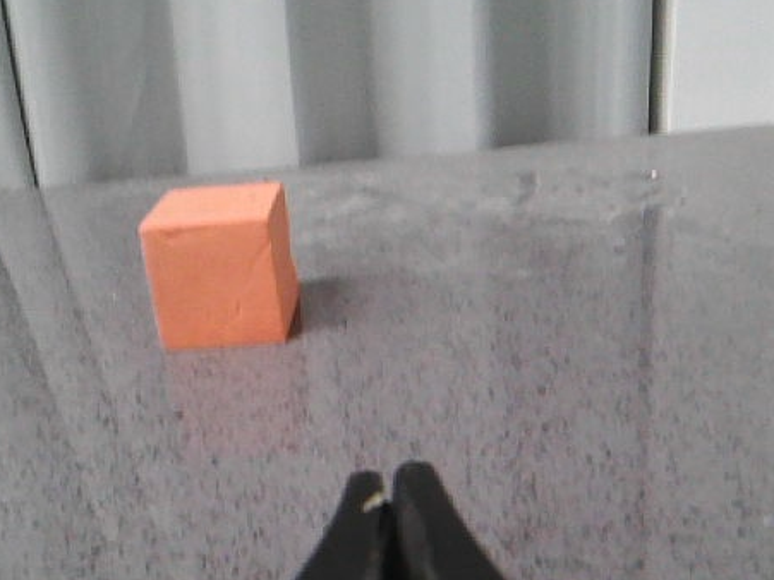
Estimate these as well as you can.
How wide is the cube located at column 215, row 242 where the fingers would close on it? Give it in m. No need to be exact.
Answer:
Close to 0.07 meters.
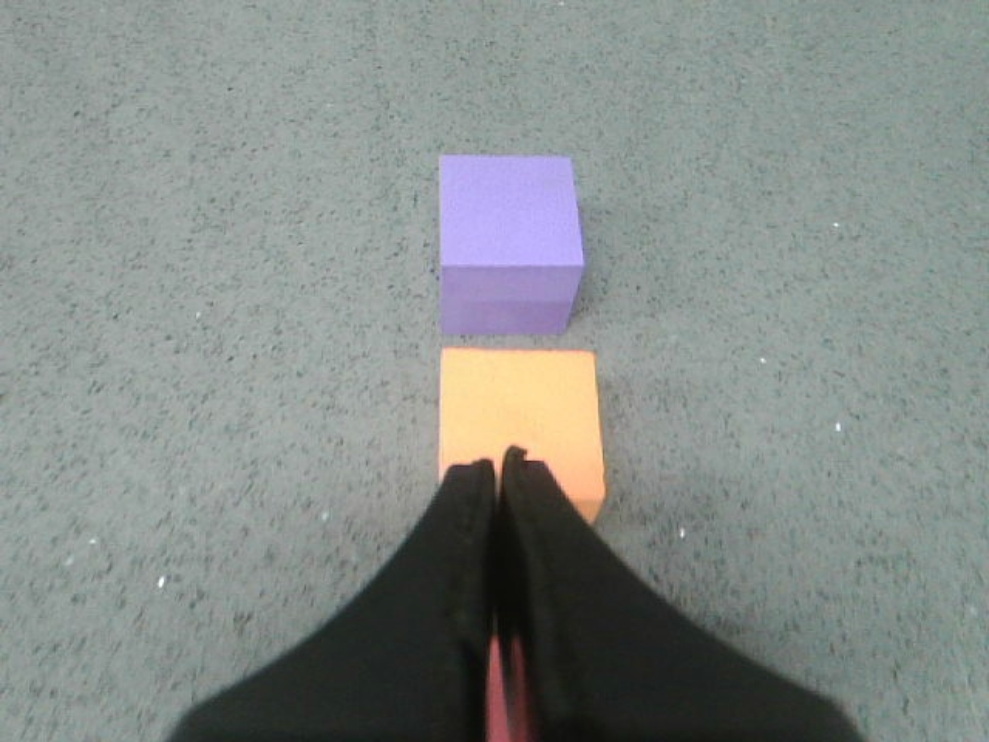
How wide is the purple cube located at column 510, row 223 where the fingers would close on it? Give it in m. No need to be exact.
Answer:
Close to 0.06 meters.
